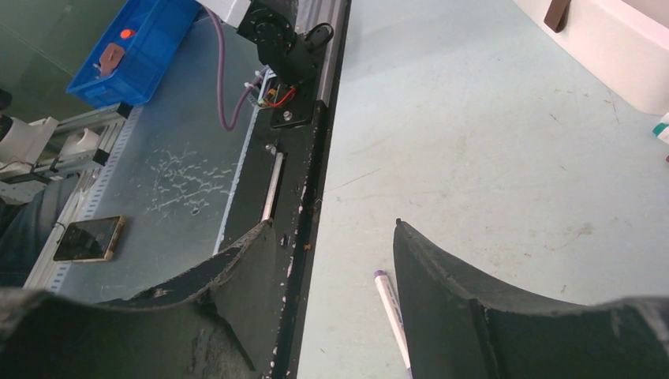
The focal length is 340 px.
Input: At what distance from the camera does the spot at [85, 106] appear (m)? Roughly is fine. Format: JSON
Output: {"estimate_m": 0.96}
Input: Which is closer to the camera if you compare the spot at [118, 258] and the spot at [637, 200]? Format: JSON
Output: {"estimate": "spot at [637, 200]"}
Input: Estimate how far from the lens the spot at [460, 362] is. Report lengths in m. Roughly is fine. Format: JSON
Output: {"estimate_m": 0.07}
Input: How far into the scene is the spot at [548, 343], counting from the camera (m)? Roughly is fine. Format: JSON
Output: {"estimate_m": 0.05}
